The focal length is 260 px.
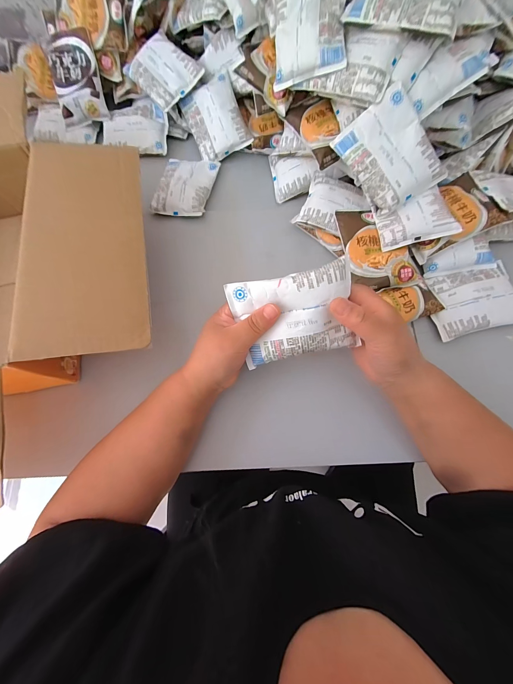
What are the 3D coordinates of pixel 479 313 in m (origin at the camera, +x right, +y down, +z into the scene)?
(0.302, -0.038, 0.358)

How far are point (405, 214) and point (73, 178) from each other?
430mm

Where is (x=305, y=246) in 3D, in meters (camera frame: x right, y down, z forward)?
(0.079, -0.154, 0.425)

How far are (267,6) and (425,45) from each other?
215 millimetres

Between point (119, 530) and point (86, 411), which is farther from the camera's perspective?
point (86, 411)

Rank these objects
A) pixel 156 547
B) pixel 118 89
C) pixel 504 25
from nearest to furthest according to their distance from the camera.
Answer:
pixel 156 547
pixel 504 25
pixel 118 89

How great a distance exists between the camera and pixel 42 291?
284 millimetres

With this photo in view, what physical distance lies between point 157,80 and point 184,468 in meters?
0.611

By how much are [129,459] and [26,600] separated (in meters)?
0.110

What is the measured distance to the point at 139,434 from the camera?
27.5 centimetres

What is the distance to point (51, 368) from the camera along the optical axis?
0.315 meters

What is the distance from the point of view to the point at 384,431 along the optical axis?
33.6 centimetres

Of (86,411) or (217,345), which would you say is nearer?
(217,345)

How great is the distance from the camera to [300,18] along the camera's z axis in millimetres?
326

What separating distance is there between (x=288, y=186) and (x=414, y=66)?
0.198 meters

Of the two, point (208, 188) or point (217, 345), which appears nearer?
point (217, 345)

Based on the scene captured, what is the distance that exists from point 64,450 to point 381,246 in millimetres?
496

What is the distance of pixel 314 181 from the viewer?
1.338ft

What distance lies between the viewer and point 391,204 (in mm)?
358

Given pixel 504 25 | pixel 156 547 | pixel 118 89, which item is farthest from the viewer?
pixel 118 89

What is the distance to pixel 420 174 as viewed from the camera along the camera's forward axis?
340mm

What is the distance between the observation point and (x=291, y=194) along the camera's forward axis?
0.444m

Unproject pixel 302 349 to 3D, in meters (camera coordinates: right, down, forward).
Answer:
(0.050, 0.009, 0.285)
